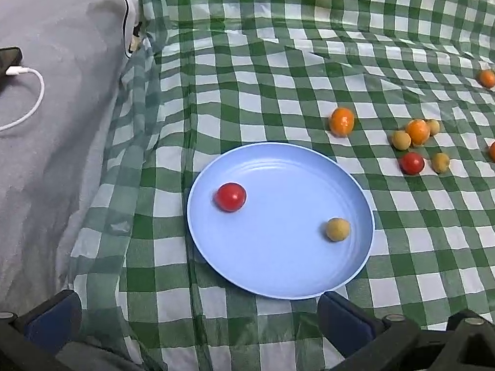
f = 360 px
After a horizontal flip of the image, would the yellowish round fruit at [338, 229] sit on the left side of the small red tomato-like fruit at [232, 196]? Answer: yes
Would moving the gripper rightward in the image take it from the yellowish round fruit at [338, 229] toward the small red tomato-like fruit at [232, 196]? Answer: no
